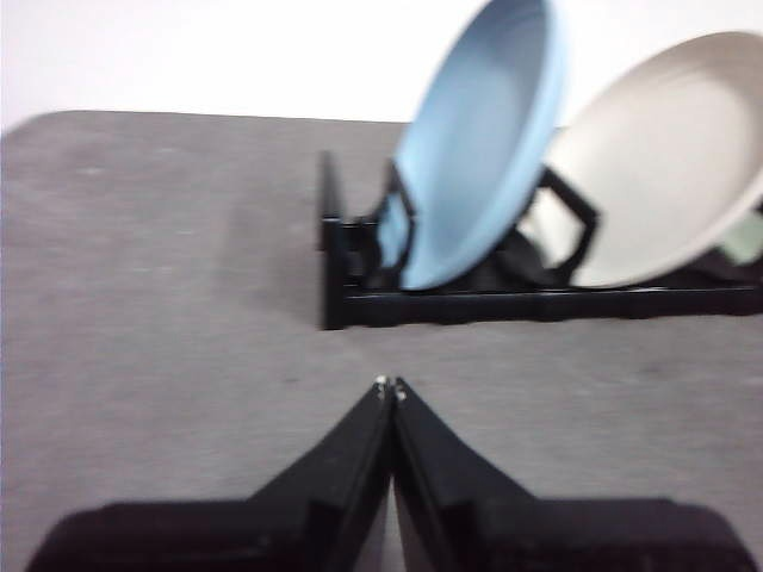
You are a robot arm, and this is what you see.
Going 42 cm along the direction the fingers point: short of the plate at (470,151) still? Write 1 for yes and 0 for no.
0
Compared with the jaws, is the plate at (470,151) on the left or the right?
Right
